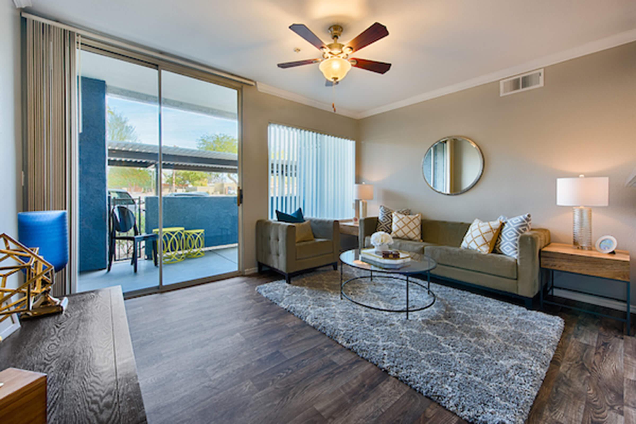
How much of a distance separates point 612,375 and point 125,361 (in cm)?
265

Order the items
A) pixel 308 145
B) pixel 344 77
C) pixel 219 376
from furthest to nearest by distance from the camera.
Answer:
pixel 308 145 → pixel 344 77 → pixel 219 376

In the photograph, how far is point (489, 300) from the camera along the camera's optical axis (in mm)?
2812

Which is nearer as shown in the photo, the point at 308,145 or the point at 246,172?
the point at 246,172

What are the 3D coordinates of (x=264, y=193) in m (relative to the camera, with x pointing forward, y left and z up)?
(4.00, 0.79, 0.27)

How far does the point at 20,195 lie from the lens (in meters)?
2.26

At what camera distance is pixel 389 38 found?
2.68 metres

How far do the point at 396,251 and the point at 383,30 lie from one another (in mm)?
1913

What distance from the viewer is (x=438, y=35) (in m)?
2.63

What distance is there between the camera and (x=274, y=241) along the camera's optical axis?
3.55 meters

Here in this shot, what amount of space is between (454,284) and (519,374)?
5.93ft

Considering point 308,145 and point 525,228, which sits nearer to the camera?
point 525,228

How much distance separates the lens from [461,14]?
7.68ft

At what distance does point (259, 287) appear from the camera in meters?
3.24

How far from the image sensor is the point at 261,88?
3.87 meters

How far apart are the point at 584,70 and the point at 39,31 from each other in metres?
5.27

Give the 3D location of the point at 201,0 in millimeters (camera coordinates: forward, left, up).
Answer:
(2209, 945, 1717)

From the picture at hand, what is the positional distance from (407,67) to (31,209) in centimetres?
405

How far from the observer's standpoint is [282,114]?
4145mm

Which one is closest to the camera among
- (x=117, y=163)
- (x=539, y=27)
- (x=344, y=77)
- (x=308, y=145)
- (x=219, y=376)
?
(x=219, y=376)

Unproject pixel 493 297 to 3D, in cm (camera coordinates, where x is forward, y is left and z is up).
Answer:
(297, -192, -94)

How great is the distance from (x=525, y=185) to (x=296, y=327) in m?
3.15

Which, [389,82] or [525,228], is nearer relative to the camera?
[525,228]
